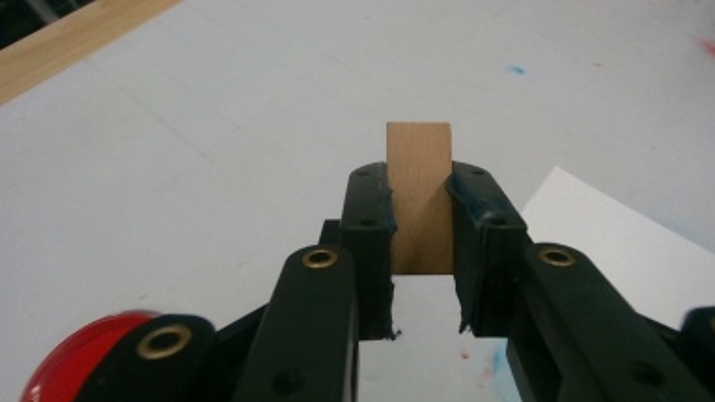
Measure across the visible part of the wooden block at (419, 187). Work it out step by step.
True size ~ 3.8 cm
Edge pixels: (418, 123), (421, 273)
Size in pixels = sqrt((421 - 418)**2 + (273 - 123)**2) = 150 px
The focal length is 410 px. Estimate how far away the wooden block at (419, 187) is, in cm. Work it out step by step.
Distance from the camera = focal length * true size / size in pixels = 410 * 3.8 / 150 = 10.4 cm
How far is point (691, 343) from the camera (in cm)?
6.3
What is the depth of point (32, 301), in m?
0.22
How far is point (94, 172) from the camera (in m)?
0.26
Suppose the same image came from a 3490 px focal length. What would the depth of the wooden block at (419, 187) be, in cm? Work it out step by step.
Distance from the camera = focal length * true size / size in pixels = 3490 * 3.8 / 150 = 88.4 cm
